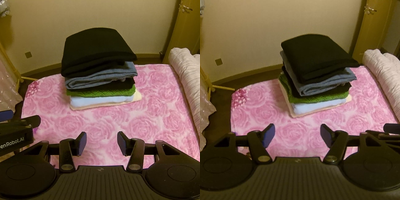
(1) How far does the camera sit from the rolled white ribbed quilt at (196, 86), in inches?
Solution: 17.9
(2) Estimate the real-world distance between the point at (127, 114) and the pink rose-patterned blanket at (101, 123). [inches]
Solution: 5.0
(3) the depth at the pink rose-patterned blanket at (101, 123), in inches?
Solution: 19.0
